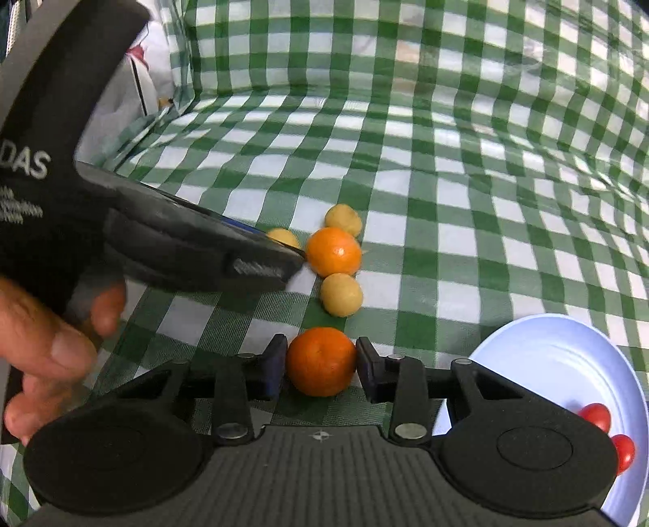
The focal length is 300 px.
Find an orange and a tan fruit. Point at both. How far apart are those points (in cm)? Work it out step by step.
Orange: at (321, 357), depth ≈ 12.9 cm
Tan fruit: at (341, 295), depth ≈ 19.2 cm
Offset in the image plane ≈ 2.6 cm
Depth offset = 19.2 - 12.9 = 6.3 cm
Distance = sqrt(offset in the image plane^2 + depth offset^2) = sqrt(2.6^2 + 6.3^2) = 6.8 cm
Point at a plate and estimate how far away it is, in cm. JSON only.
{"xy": [555, 355], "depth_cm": 16.4}
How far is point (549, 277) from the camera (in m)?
0.211
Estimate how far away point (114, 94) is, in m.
0.283
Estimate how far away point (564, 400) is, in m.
0.147
